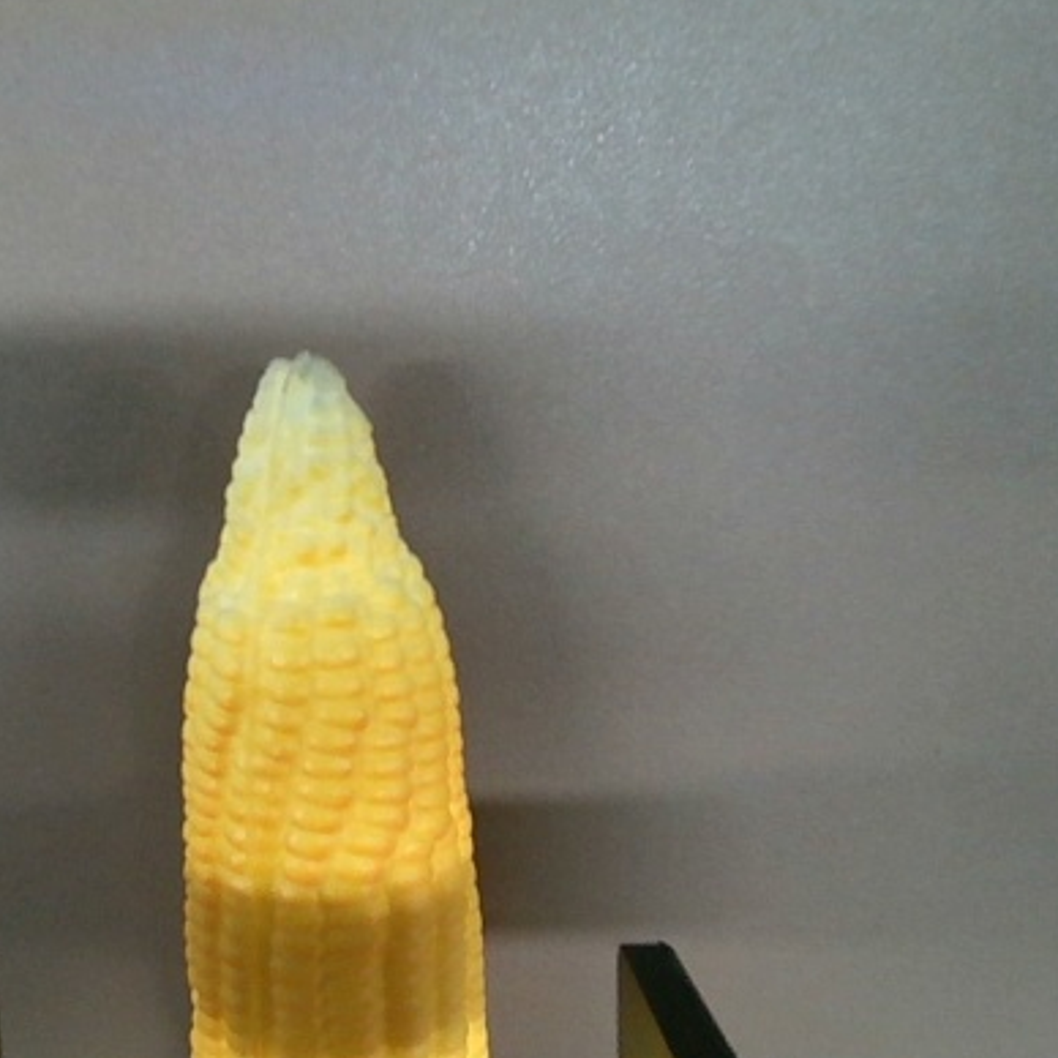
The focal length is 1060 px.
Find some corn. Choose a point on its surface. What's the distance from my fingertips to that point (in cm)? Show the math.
Where the fingertips would meet: pixel (310, 963), depth ≈ 16.4 cm
Corn: pixel (334, 917), depth ≈ 14.8 cm
Forward = object depth − fingertip depth = 14.8 − 16.4 = -1.6 cm
Right of the fingertips ≈ 0.4 cm
Down from the fingertips ≈ -1.2 cm
Distance = √(forward² + right² + down²) = √((-1.6)² + 0.4² + (-1.2)²) = 2.0 cm
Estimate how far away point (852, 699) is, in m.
0.184
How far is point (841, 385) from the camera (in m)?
0.170
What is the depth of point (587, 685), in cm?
18.4
